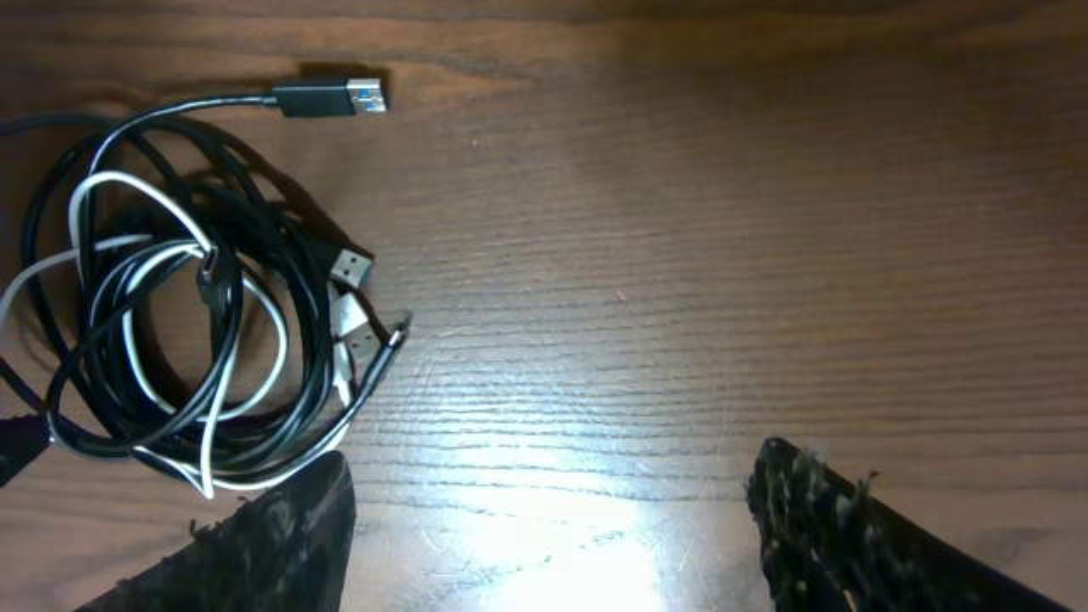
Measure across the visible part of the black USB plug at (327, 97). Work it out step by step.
Actual size ≈ 4.4 cm
Edges: (271, 97), (383, 97)
Apparent size = 383 - 271 = 112 px
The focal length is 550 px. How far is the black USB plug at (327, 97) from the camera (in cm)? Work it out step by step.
Depth = focal length · actual size / apparent size = 550 · 4.4 / 112 = 21.6 cm
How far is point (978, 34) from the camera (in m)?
0.19
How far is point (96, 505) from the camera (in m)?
0.26
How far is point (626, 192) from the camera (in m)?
0.21
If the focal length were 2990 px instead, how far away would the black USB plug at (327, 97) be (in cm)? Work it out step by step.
Depth = focal length · actual size / apparent size = 2990 · 4.4 / 112 = 117.5 cm
